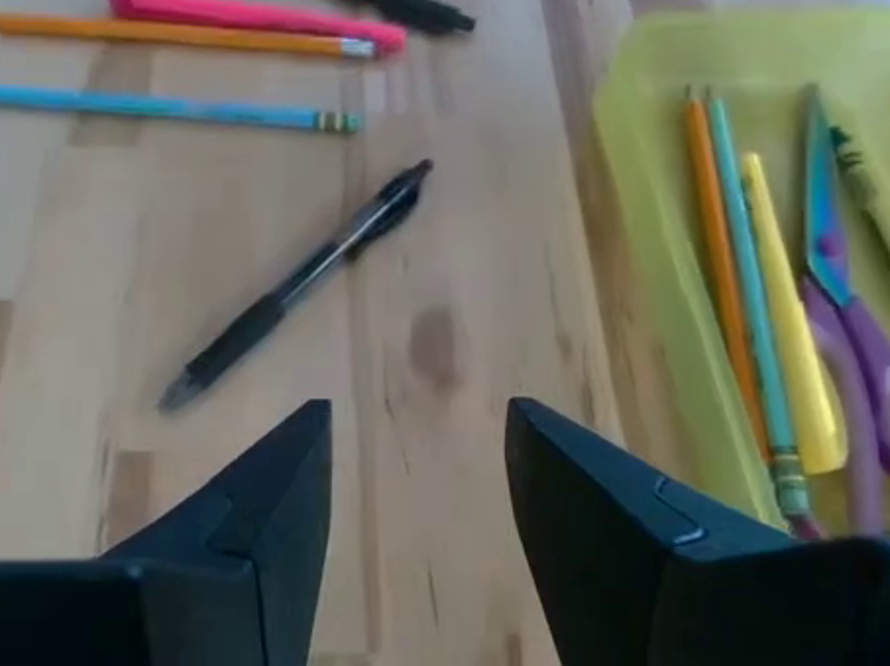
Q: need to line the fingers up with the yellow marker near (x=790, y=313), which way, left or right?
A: Right
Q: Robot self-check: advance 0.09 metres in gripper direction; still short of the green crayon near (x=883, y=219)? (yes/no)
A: Yes
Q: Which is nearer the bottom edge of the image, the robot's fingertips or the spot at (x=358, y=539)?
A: The spot at (x=358, y=539)
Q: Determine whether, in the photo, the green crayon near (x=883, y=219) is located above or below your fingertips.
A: Above
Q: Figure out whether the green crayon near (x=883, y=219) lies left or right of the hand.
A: Right
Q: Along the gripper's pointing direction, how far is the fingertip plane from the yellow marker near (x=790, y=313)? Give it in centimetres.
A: ~12 centimetres
